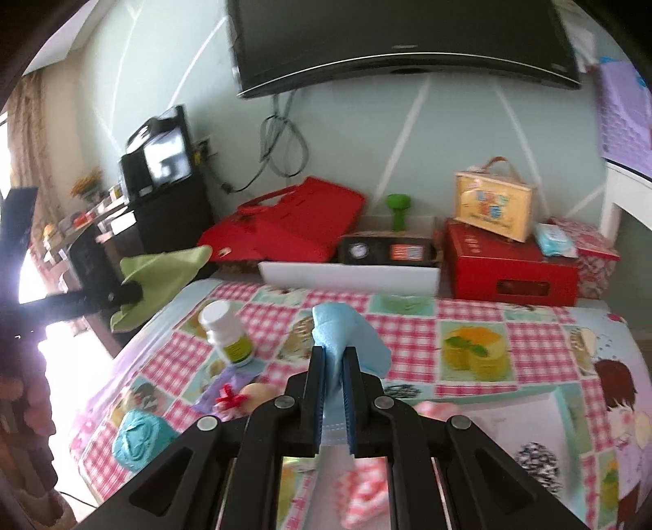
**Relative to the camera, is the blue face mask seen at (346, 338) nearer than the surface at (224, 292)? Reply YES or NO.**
YES

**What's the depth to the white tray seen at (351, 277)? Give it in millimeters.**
519 millimeters

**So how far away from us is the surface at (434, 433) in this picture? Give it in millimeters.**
63 millimeters

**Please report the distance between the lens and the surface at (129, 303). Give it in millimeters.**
174 millimeters

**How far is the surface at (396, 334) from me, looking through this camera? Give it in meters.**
0.379 meters

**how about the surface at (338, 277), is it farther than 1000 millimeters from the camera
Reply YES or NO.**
NO

